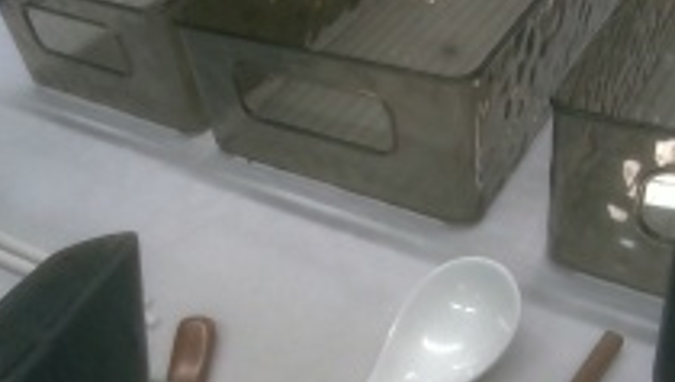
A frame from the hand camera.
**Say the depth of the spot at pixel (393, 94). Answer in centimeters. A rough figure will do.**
Approx. 27 centimeters.

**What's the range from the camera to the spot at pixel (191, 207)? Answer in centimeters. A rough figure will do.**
Approx. 34 centimeters.

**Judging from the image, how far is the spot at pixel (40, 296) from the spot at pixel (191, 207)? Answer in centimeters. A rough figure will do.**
Approx. 27 centimeters.

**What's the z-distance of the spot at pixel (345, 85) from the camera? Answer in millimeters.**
Approx. 285 millimeters.

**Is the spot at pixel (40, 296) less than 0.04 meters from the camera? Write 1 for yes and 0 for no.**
0

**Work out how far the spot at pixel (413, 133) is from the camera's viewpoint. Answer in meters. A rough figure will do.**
Approx. 0.28 meters.

